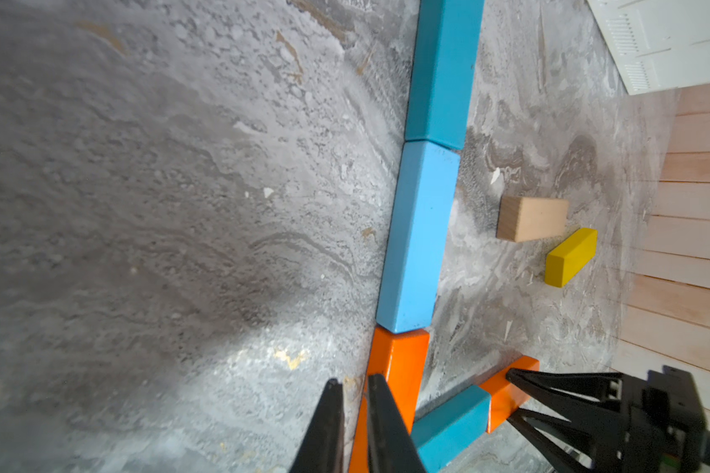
<question>how long the light blue bar at (428,167) is?</question>
<answer>About 0.086 m.</answer>
<question>Determine the distance from the yellow block at (571,255) to the orange bar at (507,396).</question>
<answer>About 0.137 m.</answer>
<question>Give me the depth of the yellow block at (571,255).</question>
<answer>About 0.268 m.</answer>
<question>closer one? the light blue bar at (428,167) / the orange bar at (507,396)</question>
<answer>The light blue bar.</answer>
